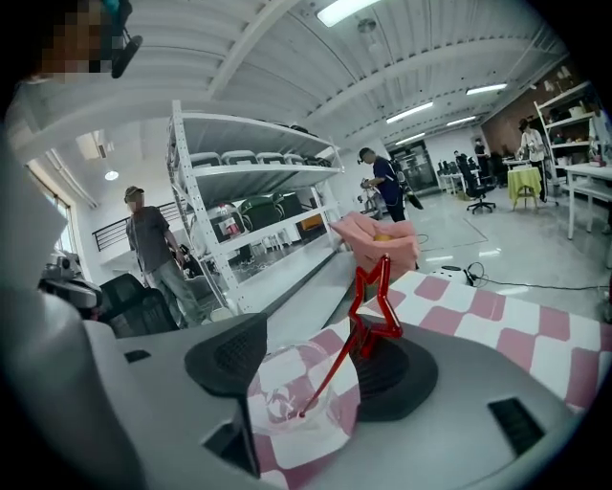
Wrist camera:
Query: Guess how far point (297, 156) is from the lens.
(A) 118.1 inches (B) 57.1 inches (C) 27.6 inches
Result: B
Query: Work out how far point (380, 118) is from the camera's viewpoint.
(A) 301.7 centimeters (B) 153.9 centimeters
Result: A
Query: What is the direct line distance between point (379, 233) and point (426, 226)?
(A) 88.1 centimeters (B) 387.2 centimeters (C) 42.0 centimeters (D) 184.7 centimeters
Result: D
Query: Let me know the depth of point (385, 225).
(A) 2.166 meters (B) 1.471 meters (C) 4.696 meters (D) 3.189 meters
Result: B
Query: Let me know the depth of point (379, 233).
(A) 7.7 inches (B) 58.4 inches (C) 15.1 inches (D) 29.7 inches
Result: B
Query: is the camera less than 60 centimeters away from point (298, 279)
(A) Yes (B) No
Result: B
